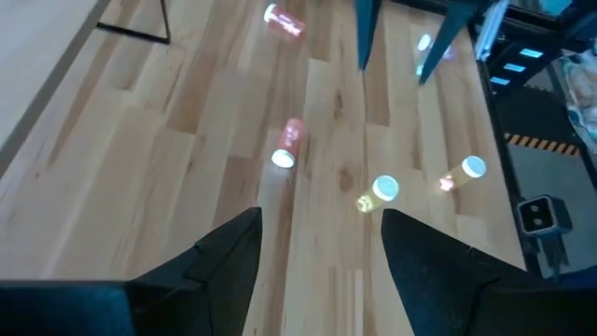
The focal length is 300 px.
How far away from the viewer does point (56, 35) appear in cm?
22.0

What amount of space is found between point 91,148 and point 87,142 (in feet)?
0.03

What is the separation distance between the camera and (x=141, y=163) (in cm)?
34.1

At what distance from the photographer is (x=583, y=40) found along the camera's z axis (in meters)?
0.62

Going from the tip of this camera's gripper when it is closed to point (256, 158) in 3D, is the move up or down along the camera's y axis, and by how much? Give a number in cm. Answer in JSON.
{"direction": "up", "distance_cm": 3.4}

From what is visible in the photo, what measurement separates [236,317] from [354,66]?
0.47 m

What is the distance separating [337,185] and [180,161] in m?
0.19

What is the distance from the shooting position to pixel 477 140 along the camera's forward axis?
0.47 m

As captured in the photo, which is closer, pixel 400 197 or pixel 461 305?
pixel 461 305

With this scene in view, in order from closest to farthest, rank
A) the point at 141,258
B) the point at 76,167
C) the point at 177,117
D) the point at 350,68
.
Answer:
the point at 141,258 → the point at 76,167 → the point at 177,117 → the point at 350,68

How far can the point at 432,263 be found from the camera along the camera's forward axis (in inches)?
2.93

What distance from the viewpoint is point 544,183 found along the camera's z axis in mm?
1629

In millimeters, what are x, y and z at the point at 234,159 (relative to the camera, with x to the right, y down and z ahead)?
(-80, -14, 368)

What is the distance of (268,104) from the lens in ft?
1.36

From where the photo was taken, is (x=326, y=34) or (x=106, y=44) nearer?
(x=106, y=44)

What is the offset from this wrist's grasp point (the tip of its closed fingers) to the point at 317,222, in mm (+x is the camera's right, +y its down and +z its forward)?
(10, 42, 246)

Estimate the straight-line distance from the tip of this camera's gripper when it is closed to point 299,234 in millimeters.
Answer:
241

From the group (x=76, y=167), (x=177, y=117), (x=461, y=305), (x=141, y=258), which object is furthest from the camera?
(x=177, y=117)

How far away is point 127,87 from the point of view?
38.0 centimetres

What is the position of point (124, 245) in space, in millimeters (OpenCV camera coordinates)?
(-177, 75, 301)

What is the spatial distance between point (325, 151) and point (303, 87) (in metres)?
0.11

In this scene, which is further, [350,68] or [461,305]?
[350,68]

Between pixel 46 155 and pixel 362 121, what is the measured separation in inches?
15.15

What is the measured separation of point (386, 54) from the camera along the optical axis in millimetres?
512

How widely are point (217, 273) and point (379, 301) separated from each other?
0.31 m

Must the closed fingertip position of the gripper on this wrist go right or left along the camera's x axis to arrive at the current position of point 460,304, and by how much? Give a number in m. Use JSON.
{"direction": "right", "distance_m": 0.024}

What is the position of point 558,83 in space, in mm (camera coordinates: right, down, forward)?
(1740, -588, 2018)
